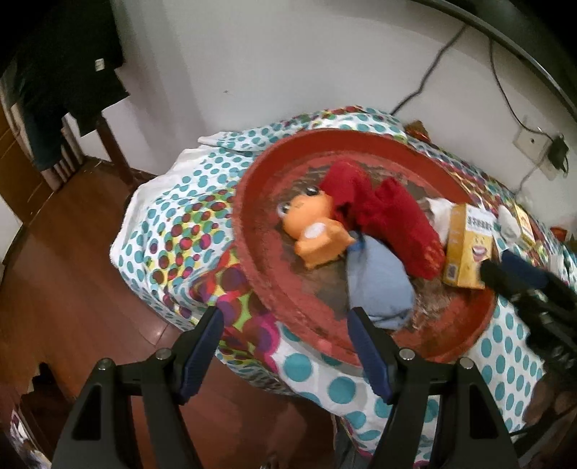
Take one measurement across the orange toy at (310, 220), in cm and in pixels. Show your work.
Physical size: about 6.8 cm
Edge pixels: (297, 195), (332, 260)
Size in pixels = sqrt((332 - 297)^2 + (260 - 195)^2) = 74 px
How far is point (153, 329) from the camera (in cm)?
75.8
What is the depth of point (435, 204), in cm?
19.7
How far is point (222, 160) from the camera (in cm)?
53.5
